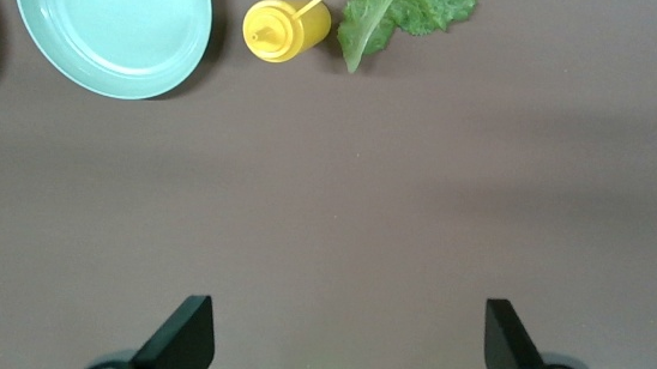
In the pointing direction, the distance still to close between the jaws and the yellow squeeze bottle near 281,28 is 19.3 cm.
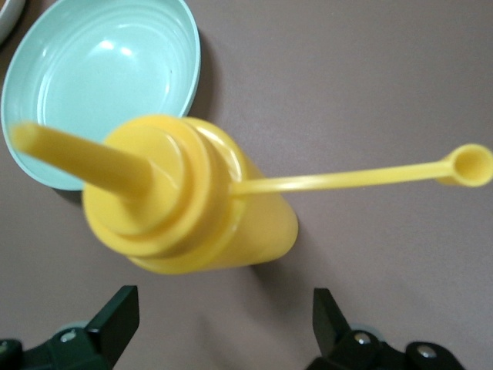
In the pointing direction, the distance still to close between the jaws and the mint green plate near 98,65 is 14.0 cm.
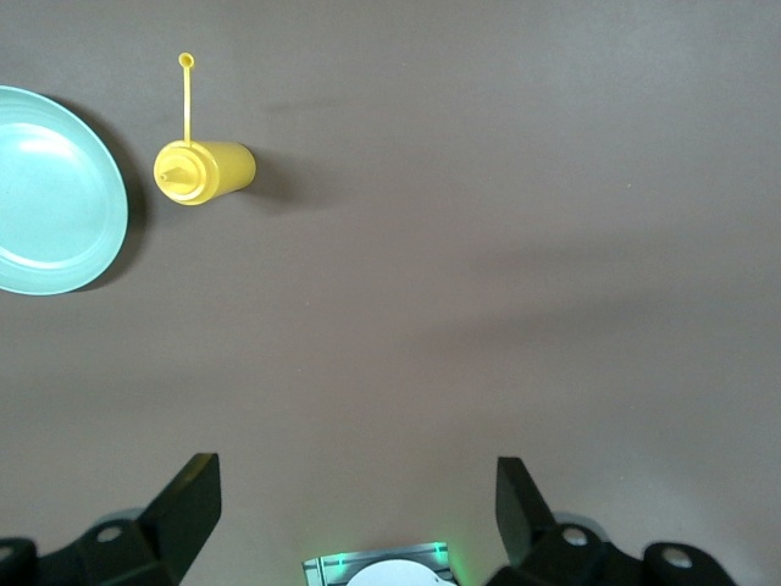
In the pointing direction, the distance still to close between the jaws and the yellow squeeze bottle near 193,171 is 19.8 cm.
